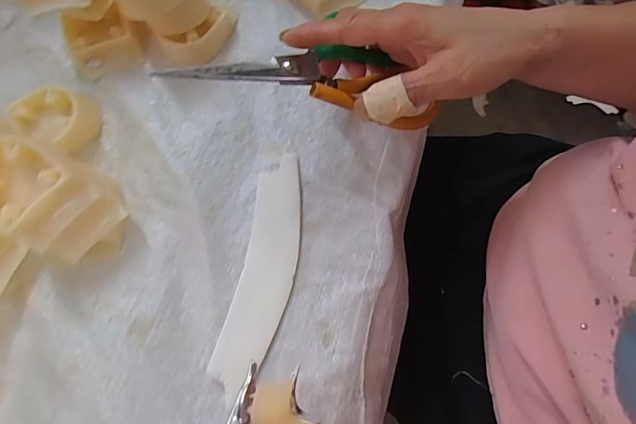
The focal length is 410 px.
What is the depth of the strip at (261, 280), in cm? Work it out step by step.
Opposite edges: (296, 156), (228, 407)
Actual size ≈ 17.1 cm
Apparent size = sqrt((296 - 228)^2 + (407 - 156)^2) = 260 px
Distance from the camera = focal length * actual size / apparent size = 410 * 17.1 / 260 = 27.0 cm
